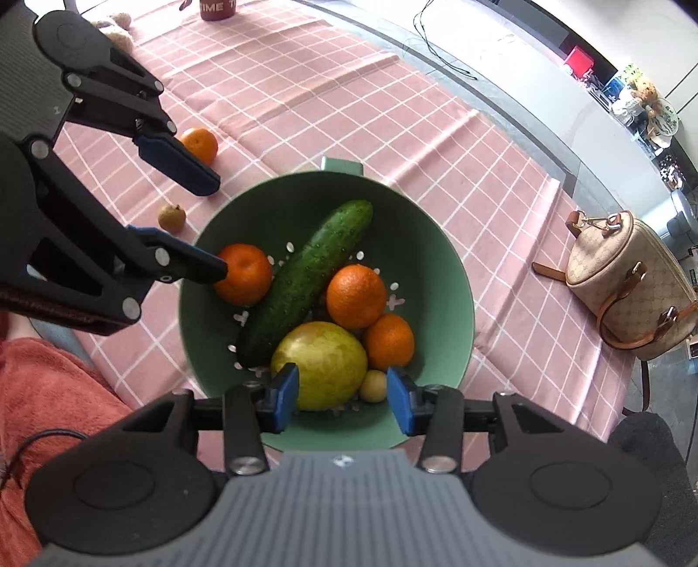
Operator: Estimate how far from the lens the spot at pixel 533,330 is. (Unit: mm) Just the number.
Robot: 312
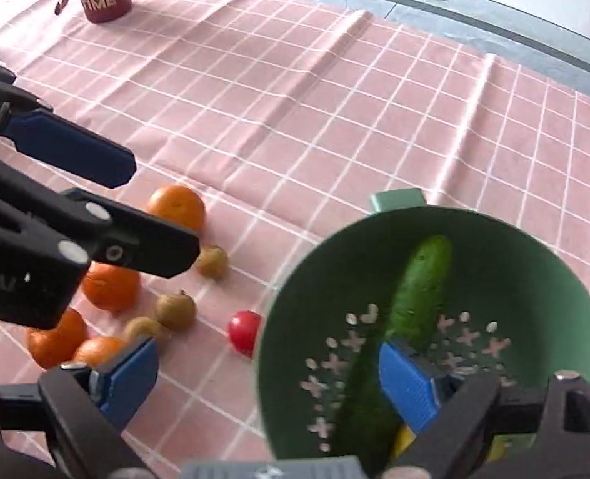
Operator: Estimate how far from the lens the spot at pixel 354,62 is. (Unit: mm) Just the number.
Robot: 476
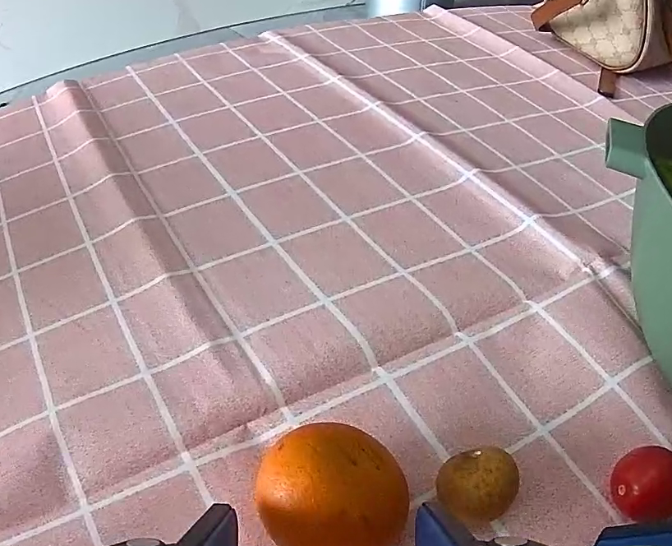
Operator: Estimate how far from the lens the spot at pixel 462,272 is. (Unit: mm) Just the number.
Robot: 262
